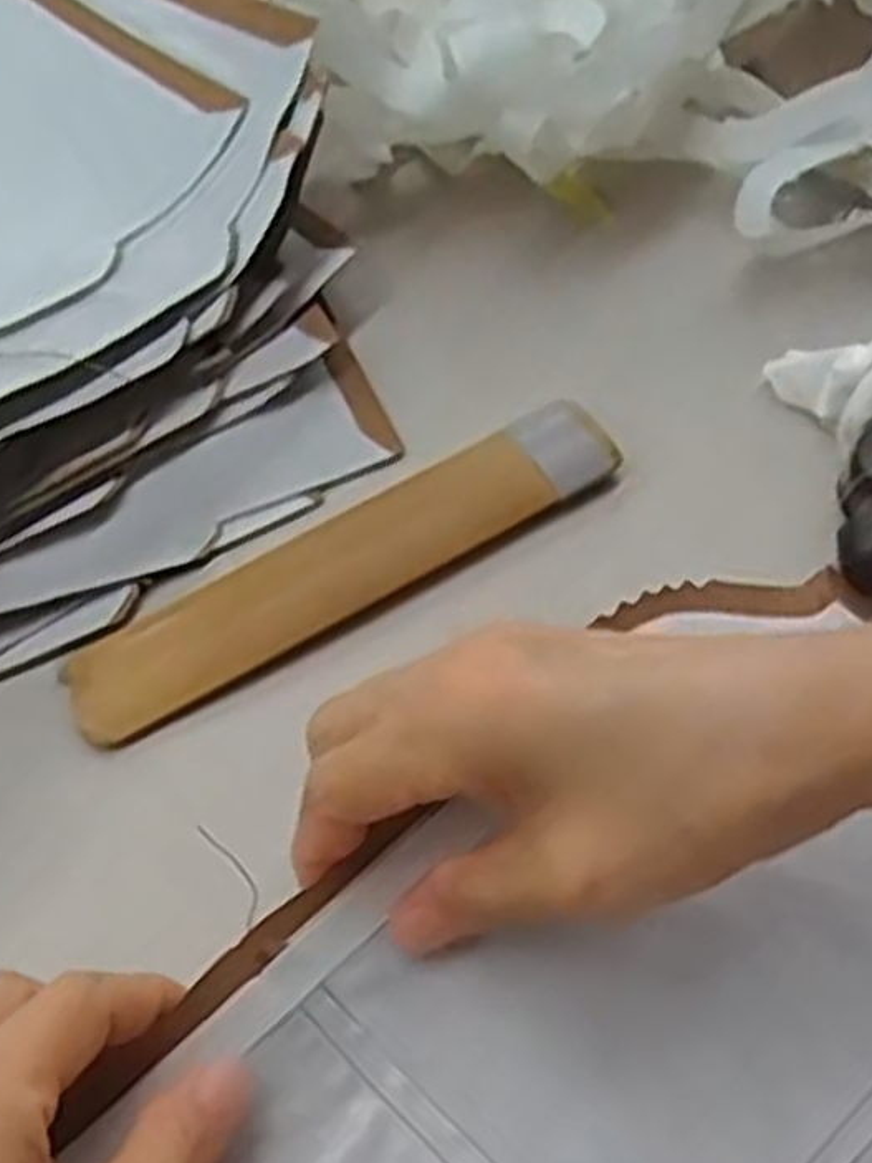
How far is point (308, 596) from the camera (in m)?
0.364
